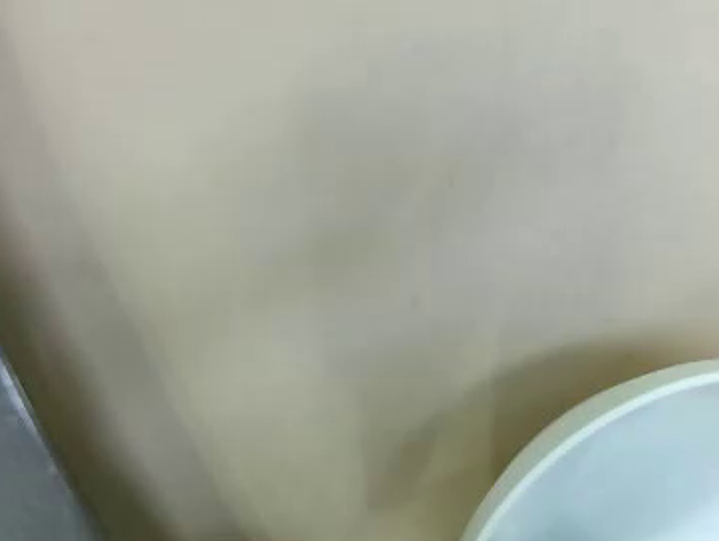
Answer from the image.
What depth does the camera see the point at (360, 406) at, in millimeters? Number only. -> 166
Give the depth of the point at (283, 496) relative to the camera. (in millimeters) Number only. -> 166
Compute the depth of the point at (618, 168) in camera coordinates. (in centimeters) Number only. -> 16.5
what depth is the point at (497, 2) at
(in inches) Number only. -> 6.2
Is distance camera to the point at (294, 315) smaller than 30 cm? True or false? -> True.
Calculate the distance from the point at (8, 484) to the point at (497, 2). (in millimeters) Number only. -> 157
